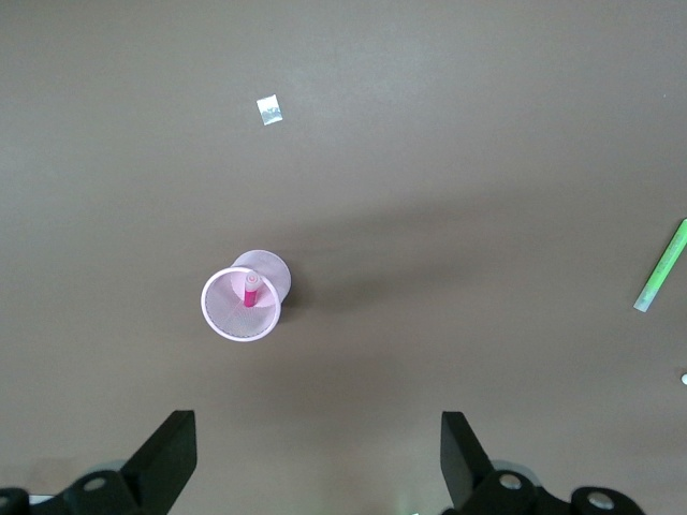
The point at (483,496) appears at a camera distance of 9.9 cm.
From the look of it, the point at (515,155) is 50.5 cm from the camera.
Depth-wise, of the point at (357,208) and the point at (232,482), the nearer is the point at (357,208).
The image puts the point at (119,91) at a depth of 49.9 cm.
